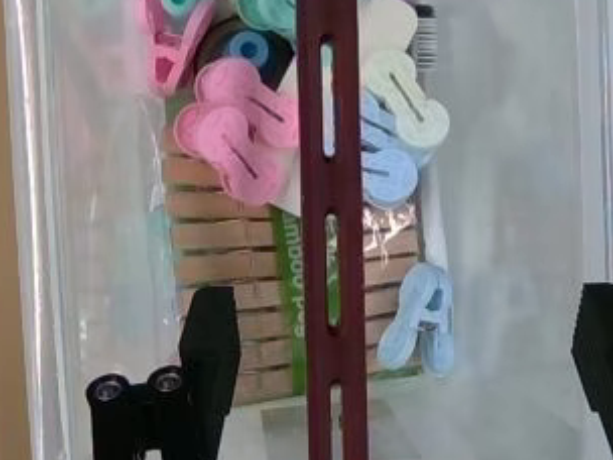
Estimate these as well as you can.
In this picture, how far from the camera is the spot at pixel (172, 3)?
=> 37.4 centimeters
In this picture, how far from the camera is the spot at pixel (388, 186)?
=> 38.2 centimeters
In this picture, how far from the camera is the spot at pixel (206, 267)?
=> 37.8 centimeters
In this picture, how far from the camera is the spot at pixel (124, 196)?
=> 39.6 centimeters
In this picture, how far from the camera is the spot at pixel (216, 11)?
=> 37.9 centimeters
